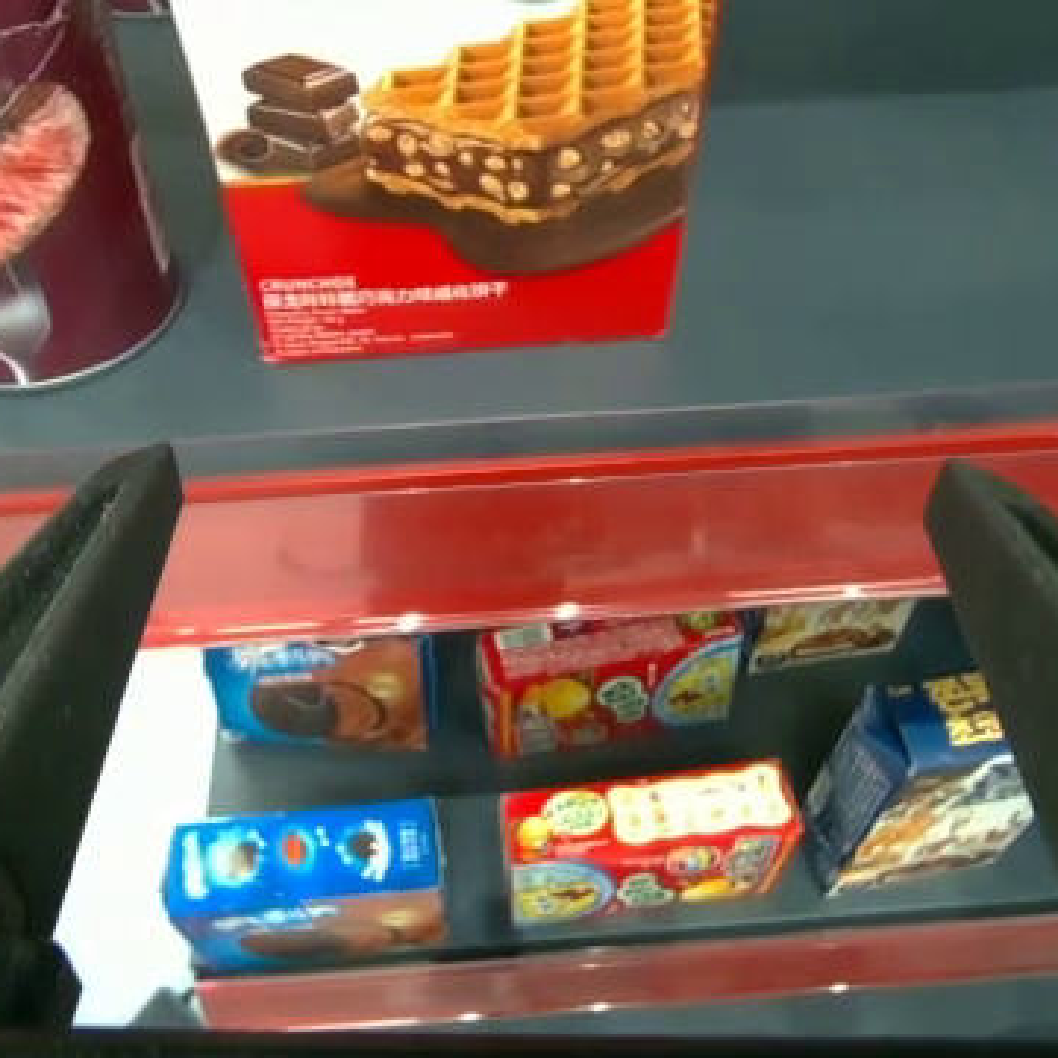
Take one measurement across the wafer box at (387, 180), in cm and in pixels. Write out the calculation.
Real size ≈ 9.3 cm
Edge pixels: (221, 180), (686, 180)
Size in pixels = 686 − 221 = 465 px
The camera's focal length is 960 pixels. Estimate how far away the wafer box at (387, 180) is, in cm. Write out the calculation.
Distance from the camera = focal length × real size / size in pixels = 960 × 9.3 / 465 = 19.2 cm
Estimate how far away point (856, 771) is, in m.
0.466
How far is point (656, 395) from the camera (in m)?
0.213
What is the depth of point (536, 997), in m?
0.523
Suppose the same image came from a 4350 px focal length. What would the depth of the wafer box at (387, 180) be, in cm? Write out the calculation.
Distance from the camera = focal length × real size / size in pixels = 4350 × 9.3 / 465 = 87.0 cm
